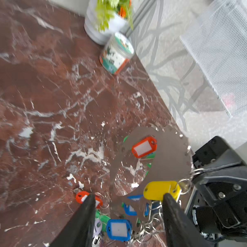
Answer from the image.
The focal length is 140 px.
What is the current distance between the fingertips and the keys at (x=162, y=189), in cm? Answer: 7.8 cm
